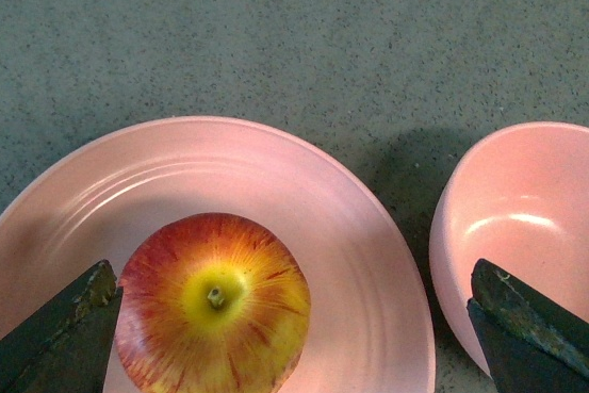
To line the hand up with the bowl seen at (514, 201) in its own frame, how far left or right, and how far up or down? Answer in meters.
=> To center the bowl seen at (514, 201) on the tool axis, the gripper moves 0.140m right and 0.060m down.
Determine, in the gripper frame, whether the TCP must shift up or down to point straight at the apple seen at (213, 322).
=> In the gripper's own frame, pointing straight at the apple seen at (213, 322) requires the gripper to move down.
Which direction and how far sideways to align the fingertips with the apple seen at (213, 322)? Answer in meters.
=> Centering the tool tip on the apple seen at (213, 322) calls for a sideways translation of 0.020m left.
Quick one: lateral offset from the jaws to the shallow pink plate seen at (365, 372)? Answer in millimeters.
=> Seen from the wrist camera, the shallow pink plate seen at (365, 372) is offset from the fingertips by 43mm right.
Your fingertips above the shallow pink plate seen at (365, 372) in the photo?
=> Yes.
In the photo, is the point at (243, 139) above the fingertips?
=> Yes.
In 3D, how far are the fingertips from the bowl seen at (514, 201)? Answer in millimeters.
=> The bowl seen at (514, 201) is located 194mm from the end effector's fingertips.
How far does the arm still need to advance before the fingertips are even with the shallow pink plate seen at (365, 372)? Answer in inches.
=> The fingertips would come level with the shallow pink plate seen at (365, 372) after a forward move of 1.6in.
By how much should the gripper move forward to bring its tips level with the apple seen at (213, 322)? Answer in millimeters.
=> The gripper's remaining advance to be level with the apple seen at (213, 322) is 19mm.
